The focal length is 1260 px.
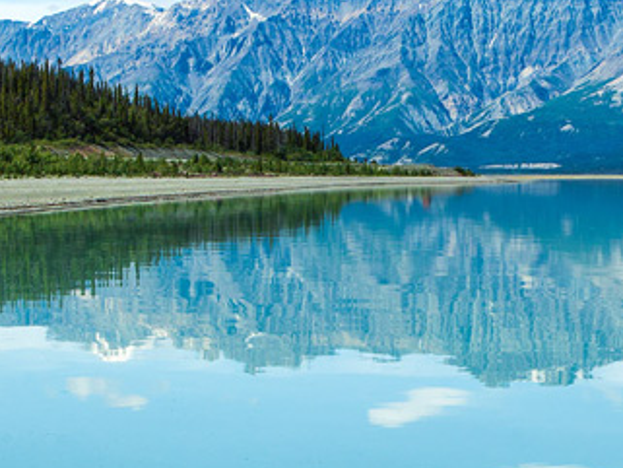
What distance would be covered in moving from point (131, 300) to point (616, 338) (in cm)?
1366

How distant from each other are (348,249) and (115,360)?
1239 inches

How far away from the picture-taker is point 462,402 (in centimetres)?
2030

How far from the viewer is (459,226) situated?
76.2 m

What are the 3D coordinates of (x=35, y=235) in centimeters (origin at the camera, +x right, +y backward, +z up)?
(-1280, -5981, -17)

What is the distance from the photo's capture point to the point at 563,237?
6443 cm

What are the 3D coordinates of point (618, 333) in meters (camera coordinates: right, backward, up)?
(6.97, -28.12, -2.24)

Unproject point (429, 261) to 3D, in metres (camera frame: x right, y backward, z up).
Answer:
(4.69, -49.43, -1.09)

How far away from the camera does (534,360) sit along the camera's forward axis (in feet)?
80.0

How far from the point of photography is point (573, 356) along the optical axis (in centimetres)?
2477

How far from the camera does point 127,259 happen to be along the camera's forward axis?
47943mm

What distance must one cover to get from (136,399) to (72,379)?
2204mm

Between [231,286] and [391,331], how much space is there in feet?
35.0

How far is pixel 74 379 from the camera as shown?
22.5m

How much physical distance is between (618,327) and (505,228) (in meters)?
45.9

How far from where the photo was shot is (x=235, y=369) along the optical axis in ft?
78.2

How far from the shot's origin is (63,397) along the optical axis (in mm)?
20927
